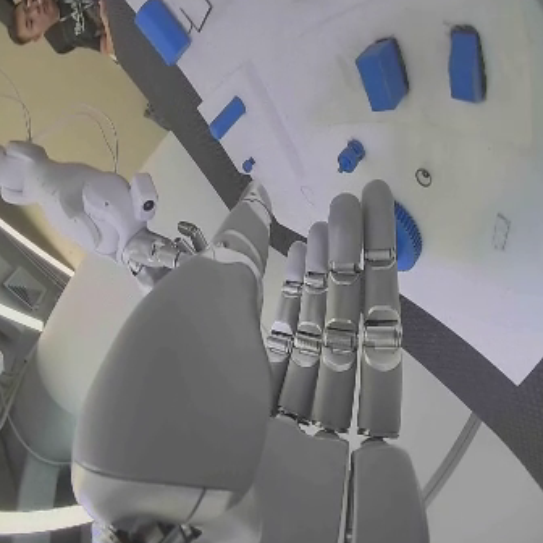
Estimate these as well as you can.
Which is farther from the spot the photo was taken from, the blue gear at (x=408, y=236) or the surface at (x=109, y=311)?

surface at (x=109, y=311)

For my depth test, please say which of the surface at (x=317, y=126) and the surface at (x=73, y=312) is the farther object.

surface at (x=73, y=312)

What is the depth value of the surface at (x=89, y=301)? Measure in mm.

987

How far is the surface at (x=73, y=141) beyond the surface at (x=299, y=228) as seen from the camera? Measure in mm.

919

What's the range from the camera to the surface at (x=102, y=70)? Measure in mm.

1260

